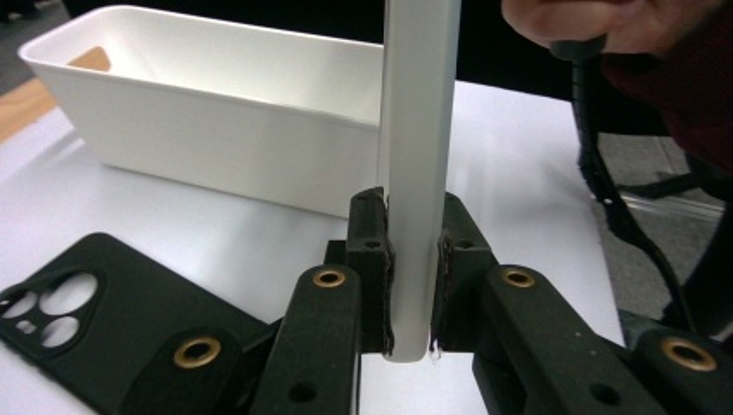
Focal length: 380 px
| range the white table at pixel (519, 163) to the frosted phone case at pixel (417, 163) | 302 mm |
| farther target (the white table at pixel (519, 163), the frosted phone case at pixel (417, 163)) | The white table |
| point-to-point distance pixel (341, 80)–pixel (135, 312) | 212 mm |
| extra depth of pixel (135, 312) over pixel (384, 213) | 119 mm |
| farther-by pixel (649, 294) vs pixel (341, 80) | 674 mm |
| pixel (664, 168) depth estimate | 1302 mm |
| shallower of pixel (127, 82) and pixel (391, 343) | Pixel (391, 343) |
